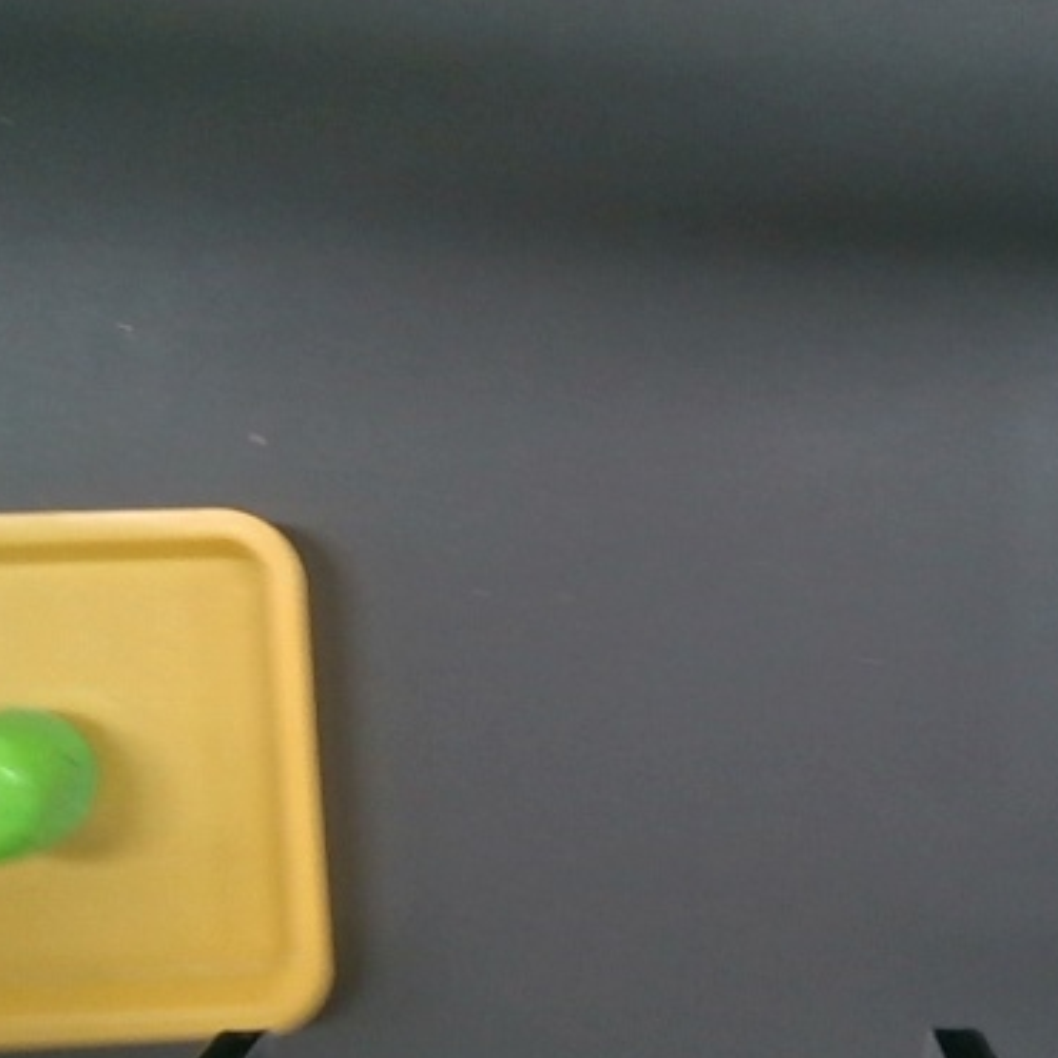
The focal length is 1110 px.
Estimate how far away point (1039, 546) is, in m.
0.591
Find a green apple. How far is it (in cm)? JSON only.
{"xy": [1, 782], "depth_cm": 49.8}
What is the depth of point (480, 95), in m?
0.542
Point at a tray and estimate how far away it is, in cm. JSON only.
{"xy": [152, 625], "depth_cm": 55.9}
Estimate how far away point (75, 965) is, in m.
0.576
